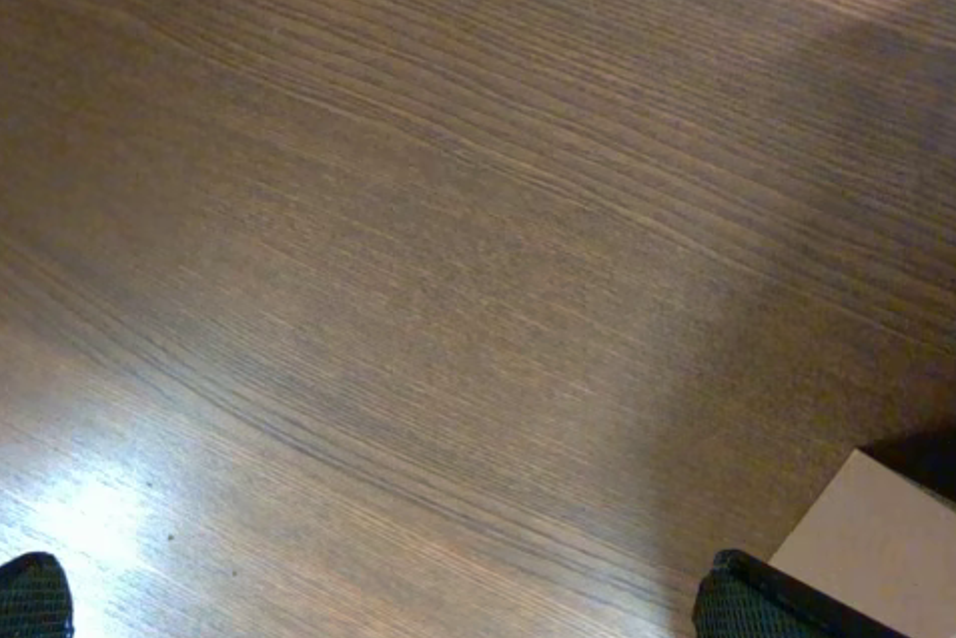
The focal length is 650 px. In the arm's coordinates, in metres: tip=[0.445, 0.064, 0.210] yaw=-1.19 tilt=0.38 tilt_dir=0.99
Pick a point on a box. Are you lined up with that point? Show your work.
Box: at (888, 548)
Where the gripper would land: (498, 357)
Offset right in the picture ≈ 0.144 m
Offset up in the picture ≈ -0.054 m
Picture right, in the arm's axes = (cos(yaw), sin(yaw)) = (cos(-1.19), sin(-1.19)) = (0.372, -0.928)
Picture up, in the arm's axes = (-sin(yaw), cos(yaw)) = (0.928, 0.372)
Move = offset right × picture right + offset up × picture up = 0.144 × (0.372, -0.928) + (-0.054) × (0.928, 0.372) = (0.003, -0.154) m
Target = tip + move = (0.445, 0.064) + (0.003, -0.154) = (0.448, -0.090) m
Length of the move = √(0.003² + (-0.154)²) = 0.154 m
Lined up (within 0.02 m)? 0.154 ≥ 0.02, so no
